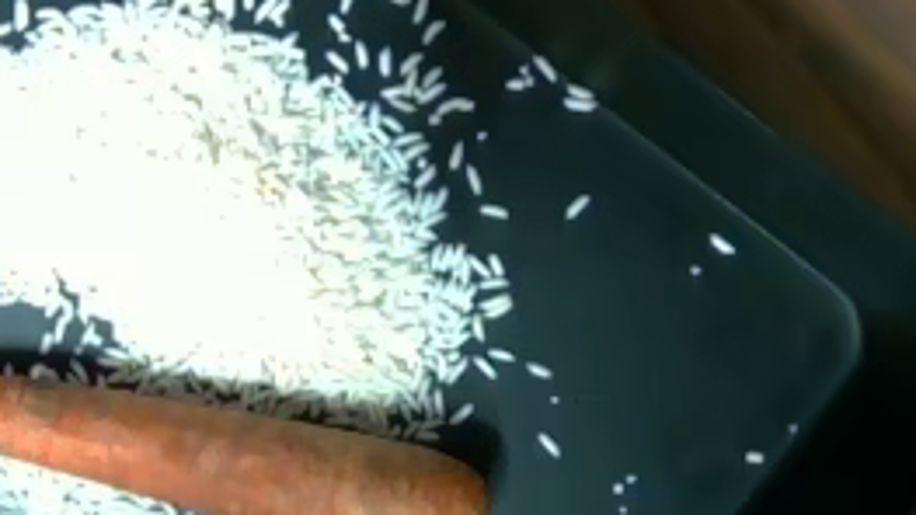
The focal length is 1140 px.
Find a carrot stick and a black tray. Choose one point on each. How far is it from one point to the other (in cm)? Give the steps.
Carrot stick: at (370, 499), depth ≈ 24.1 cm
Black tray: at (795, 353), depth ≈ 25.8 cm
Difference in the image plane ≈ 10.2 cm
Depth difference = 25.8 - 24.1 = 1.7 cm
Straight-line distance = √(difference in the image plane² + depth difference²) = √(10.2² + 1.7²) = 10.3 cm
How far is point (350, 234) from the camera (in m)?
0.251
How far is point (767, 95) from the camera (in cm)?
24.9
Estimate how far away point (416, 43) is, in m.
0.244
